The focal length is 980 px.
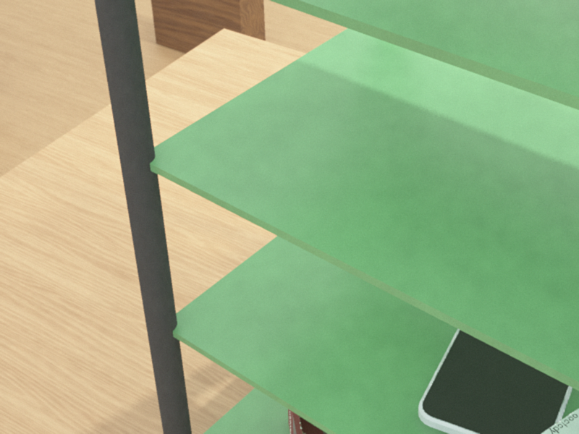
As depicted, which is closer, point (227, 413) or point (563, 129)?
point (563, 129)

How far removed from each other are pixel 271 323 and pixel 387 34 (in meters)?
0.290

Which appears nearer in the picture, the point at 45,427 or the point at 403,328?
the point at 403,328

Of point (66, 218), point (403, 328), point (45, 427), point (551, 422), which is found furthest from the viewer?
point (66, 218)

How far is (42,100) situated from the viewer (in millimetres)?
2567

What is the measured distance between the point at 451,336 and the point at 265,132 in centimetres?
18.0

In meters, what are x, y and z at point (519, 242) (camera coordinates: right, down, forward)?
(0.115, 0.013, 0.493)

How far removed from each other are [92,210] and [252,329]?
380mm

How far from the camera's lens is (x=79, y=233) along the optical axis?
0.940 metres

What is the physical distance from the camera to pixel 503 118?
0.583 meters

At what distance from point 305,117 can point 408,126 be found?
0.062 m

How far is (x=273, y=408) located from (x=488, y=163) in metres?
0.300

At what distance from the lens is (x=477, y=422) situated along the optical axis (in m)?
0.562

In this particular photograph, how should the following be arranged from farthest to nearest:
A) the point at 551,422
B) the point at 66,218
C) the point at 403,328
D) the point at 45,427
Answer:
the point at 66,218 > the point at 45,427 > the point at 403,328 > the point at 551,422

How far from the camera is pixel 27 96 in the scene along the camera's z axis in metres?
2.586

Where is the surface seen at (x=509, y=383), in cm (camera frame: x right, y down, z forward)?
(13.1, 9.9, 58.5)

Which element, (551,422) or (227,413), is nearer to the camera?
(551,422)

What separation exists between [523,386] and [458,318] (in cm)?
15.4

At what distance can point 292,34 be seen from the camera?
2.823 meters

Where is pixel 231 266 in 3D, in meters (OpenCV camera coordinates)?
(-0.052, 0.045, 0.897)

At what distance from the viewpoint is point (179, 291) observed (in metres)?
0.872

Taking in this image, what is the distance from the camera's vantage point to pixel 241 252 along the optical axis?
0.912 m

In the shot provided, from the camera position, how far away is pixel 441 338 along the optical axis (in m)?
0.627
